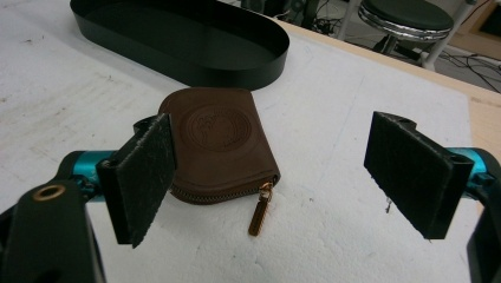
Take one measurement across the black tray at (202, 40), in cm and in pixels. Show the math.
Real size ≈ 25.0 cm
Opposite edges: (84, 36), (287, 48)
Size in pixels = √((287 - 84)² + (48 - 36)²) = 203 px
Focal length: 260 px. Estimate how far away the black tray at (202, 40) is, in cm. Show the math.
Distance = focal length · real size / size in pixels = 260 · 25.0 / 203 = 32.0 cm
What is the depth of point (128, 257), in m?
0.155
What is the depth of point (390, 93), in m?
0.305
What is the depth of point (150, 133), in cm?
8.9
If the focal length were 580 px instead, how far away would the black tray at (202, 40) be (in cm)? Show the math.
Distance = focal length · real size / size in pixels = 580 · 25.0 / 203 = 71.4 cm
